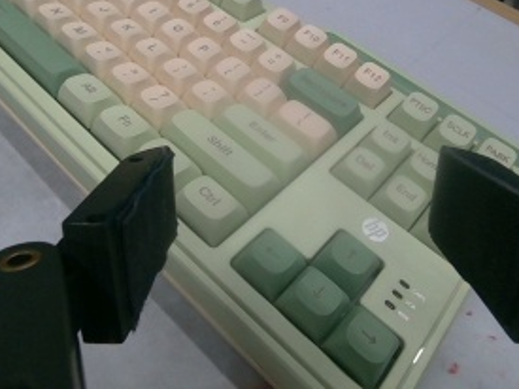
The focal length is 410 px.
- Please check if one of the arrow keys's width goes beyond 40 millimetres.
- no
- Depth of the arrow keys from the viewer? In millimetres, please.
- Around 126 millimetres.
